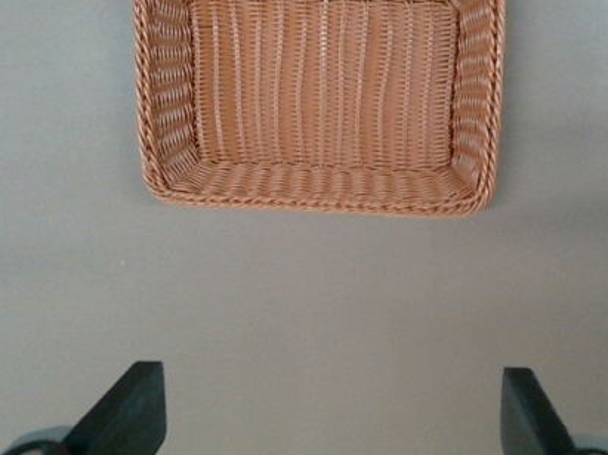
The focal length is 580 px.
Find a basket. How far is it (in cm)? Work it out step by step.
Position in the image: (314, 79)
Endpoints: (138, 73), (500, 86)
Span in the image = sqrt((500 - 138)^2 + (86 - 73)^2) = 362 px
Actual span: about 34.1 cm
Distance = focal length * actual span / span in the image = 580 * 34.1 / 362 = 54.6 cm
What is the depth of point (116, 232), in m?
0.632
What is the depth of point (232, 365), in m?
0.655
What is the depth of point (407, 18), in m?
0.579
